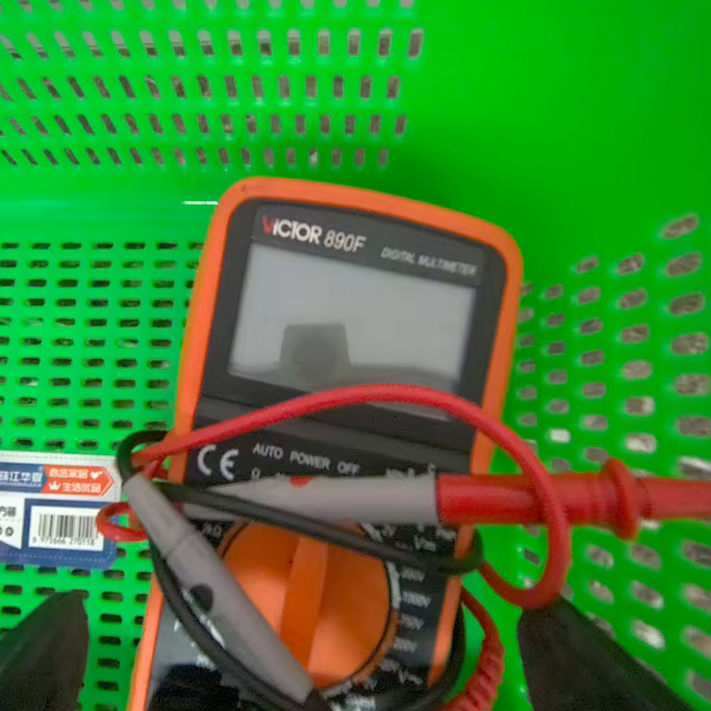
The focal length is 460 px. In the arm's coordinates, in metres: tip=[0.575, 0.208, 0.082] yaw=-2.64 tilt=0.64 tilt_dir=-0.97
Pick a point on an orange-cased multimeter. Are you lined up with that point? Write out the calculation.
Orange-cased multimeter: at (354, 343)
Where the gripper would land if lowered vertically: (305, 604)
Offset right in the picture ~ 0.011 m
Offset up in the picture ~ 0.056 m
Picture right, in the arm's axes = (cos(yaw), sin(yaw)) = (cos(-2.64), sin(-2.64)) = (-0.877, -0.481)
Picture up, in the arm's axes = (-sin(yaw), cos(yaw)) = (0.481, -0.877)
Move = offset right * picture right + offset up * picture up = 0.011 * (-0.877, -0.481) + 0.056 * (0.481, -0.877) = (0.017, -0.054) m
Target = tip + move = (0.575, 0.208) + (0.017, -0.054) = (0.592, 0.154) m
Distance to move = sqrt(0.017**2 + (-0.054)**2) = 0.057 m
Lined up (within 0.02 m)? 0.057 >= 0.02, so no
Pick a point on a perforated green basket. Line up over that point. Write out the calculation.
Perforated green basket: at (4, 85)
Where the gripper would land if lowered vertically: (305, 604)
Offset right in the picture ~ -0.084 m
Offset up in the picture ~ 0.124 m
Picture right, in the arm's axes = (cos(yaw), sin(yaw)) = (cos(-2.64), sin(-2.64)) = (-0.877, -0.481)
Picture up, in the arm's axes = (-sin(yaw), cos(yaw)) = (0.481, -0.877)
Move = offset right * picture right + offset up * picture up = -0.084 * (-0.877, -0.481) + 0.124 * (0.481, -0.877) = (0.133, -0.068) m
Target = tip + move = (0.575, 0.208) + (0.133, -0.068) = (0.708, 0.140) m
Distance to move = sqrt(0.133**2 + (-0.068)**2) = 0.149 m
Already lined up (within 0.02 m)? 0.149 >= 0.02, so no
